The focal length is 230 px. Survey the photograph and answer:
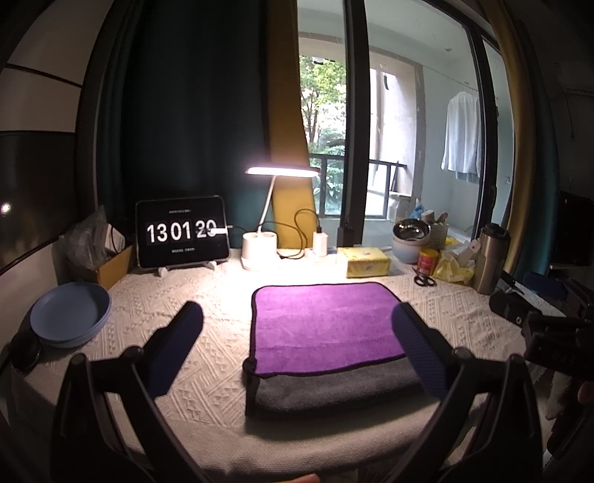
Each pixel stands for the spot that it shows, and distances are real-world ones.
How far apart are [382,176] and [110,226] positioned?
254.8cm

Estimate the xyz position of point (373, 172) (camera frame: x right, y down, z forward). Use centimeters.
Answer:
(92.8, -80.3, 250.3)

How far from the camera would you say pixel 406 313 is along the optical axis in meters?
0.095

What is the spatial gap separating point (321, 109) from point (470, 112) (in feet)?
5.354

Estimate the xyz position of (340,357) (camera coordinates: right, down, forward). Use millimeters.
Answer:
(66, 168, 292)

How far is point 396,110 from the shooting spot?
2244mm

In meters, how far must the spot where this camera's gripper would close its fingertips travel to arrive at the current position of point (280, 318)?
0.270

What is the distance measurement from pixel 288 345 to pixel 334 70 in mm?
2814

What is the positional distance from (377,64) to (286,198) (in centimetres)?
247.0

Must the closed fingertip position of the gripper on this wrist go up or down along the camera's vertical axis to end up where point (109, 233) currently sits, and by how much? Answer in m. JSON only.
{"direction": "up", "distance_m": 0.050}

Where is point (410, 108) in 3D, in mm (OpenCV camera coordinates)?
(1310, -1502, 2029)

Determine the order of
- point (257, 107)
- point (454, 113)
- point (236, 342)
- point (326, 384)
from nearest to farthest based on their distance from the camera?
point (326, 384), point (236, 342), point (257, 107), point (454, 113)

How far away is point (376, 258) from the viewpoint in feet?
1.775

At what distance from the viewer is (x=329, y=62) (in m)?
2.029

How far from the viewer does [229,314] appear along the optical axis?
15.12 inches

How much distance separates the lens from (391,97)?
223.4 cm

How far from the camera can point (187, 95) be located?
18.72 inches

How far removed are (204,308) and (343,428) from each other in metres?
0.316

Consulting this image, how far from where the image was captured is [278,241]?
685mm

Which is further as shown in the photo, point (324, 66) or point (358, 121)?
point (324, 66)

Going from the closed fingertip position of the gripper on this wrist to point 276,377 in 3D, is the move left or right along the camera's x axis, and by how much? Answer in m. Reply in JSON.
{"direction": "left", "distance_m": 0.022}

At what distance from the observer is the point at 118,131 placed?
1.458ft

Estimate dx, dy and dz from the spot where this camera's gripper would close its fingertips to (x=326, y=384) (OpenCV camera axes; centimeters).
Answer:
(3.9, 14.3, 10.9)

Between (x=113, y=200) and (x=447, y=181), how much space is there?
9.633 ft

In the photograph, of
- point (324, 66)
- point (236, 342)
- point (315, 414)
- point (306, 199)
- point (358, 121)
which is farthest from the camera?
point (324, 66)

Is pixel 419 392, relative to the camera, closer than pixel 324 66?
Yes

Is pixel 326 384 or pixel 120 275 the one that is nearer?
pixel 326 384
